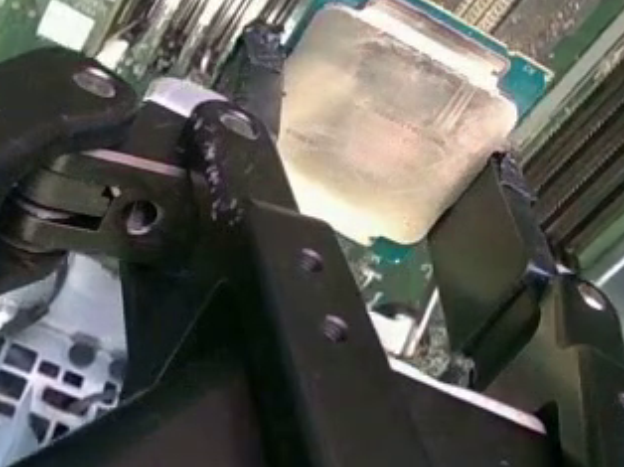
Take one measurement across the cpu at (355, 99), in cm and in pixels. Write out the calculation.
Real size ≈ 4.2 cm
Edges: (287, 60), (478, 170)
Apparent size = sqrt((478 - 287)^2 + (170 - 60)^2) = 220 px
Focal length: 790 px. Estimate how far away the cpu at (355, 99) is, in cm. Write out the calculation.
Distance = focal length * real size / apparent size = 790 * 4.2 / 220 = 15.1 cm
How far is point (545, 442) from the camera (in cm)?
9.0
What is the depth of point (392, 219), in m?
0.155
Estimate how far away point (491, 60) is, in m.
0.141
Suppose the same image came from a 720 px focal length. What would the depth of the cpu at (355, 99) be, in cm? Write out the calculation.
Distance = focal length * real size / apparent size = 720 * 4.2 / 220 = 13.7 cm
